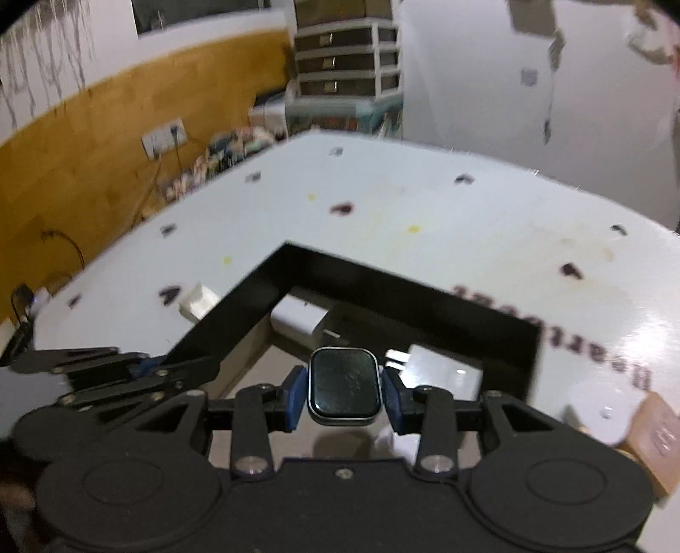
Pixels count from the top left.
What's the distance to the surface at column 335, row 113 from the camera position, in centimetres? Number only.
93.9
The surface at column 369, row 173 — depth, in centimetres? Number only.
48.3
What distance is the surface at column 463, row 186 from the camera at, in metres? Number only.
0.427
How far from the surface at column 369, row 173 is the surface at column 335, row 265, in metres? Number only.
0.309
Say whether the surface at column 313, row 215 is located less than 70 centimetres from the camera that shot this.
yes
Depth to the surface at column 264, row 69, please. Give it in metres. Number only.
1.079
